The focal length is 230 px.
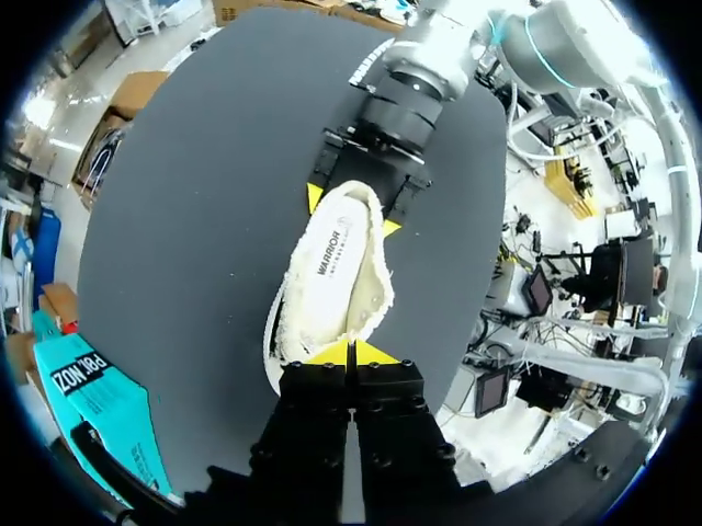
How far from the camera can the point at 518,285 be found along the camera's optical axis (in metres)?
0.895

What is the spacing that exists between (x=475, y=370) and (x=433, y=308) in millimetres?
874

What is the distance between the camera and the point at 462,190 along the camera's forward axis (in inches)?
12.83

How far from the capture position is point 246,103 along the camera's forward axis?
263 millimetres

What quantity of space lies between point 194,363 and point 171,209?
0.209 meters

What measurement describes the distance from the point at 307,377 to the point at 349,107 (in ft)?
1.129

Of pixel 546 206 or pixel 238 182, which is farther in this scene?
pixel 546 206

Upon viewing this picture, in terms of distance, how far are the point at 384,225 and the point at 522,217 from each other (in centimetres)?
159.3

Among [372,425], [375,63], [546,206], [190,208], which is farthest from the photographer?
[546,206]

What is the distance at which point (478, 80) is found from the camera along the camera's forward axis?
1217 mm

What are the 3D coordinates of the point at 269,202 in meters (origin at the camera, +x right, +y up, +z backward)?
(-0.103, 0.067, -0.266)

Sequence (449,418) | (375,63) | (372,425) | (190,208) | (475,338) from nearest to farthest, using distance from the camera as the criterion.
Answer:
(372,425)
(190,208)
(375,63)
(475,338)
(449,418)

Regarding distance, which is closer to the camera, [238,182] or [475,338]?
[238,182]

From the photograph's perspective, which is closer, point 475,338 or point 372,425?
point 372,425

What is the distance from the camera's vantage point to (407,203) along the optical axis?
257 mm

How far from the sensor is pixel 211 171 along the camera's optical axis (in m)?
0.250

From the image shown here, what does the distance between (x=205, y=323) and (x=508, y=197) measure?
1.747m

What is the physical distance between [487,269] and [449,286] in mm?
85

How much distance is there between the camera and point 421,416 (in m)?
0.064

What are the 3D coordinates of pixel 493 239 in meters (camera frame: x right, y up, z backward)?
(0.233, 0.030, -0.336)

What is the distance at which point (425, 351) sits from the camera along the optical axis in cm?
30.0

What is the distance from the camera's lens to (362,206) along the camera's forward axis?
261mm

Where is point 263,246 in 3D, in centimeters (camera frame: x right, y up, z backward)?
(-10.7, 1.3, -26.2)
